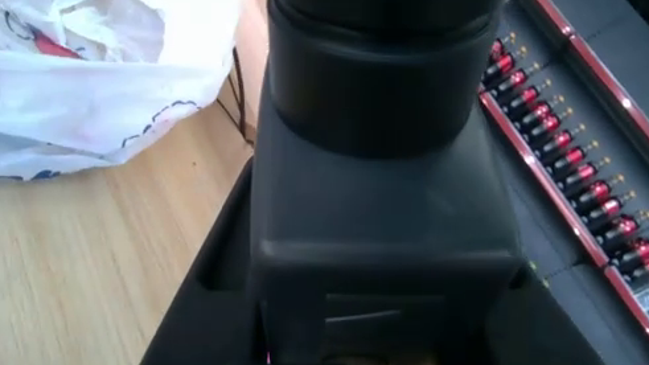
How far back from the lens is the spot at pixel (x=603, y=196)? [cm] Just the number.
Answer:
154.6
How much distance lies between the spot at pixel (x=578, y=191) and the spot at pixel (x=460, y=291), point to point? [cm] Just the number.
Answer:
175.8
What's the z-distance of the spot at pixel (x=610, y=205) from the camera? [cm] Just the number.
Answer:
153.8
Compute the norm of the vector from the spot at pixel (x=329, y=168) to the spot at pixel (x=316, y=200). [cm] Just the number.
Answer:
0.6
Can you tell how far the spot at pixel (x=329, y=168) is from the camera? [cm] Just the number.
Answer:
6.8
